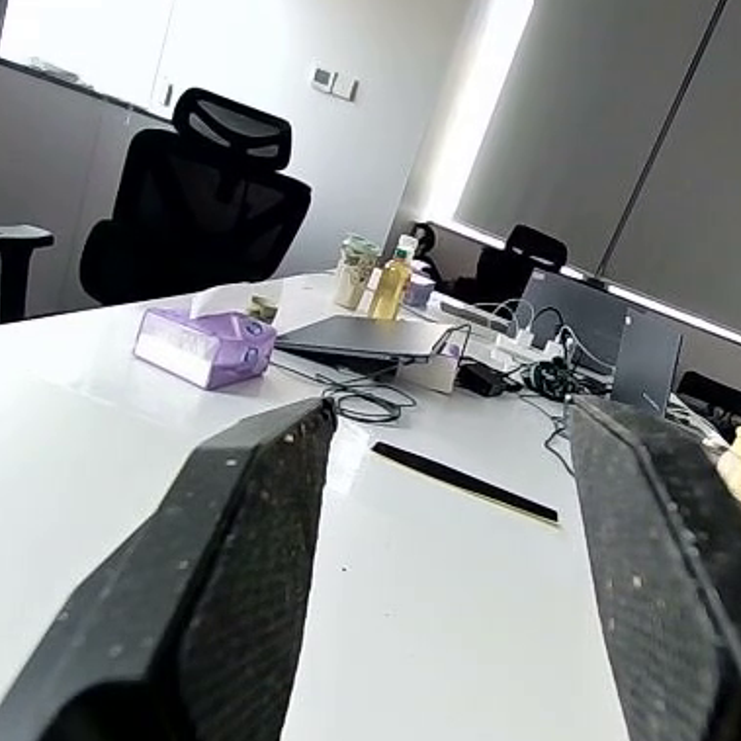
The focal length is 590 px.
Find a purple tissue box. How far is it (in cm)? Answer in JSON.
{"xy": [216, 350], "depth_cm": 61.7}
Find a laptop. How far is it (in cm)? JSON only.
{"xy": [652, 345], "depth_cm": 91.2}
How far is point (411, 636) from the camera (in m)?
0.388
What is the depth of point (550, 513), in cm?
65.3
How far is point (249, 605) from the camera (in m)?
0.065
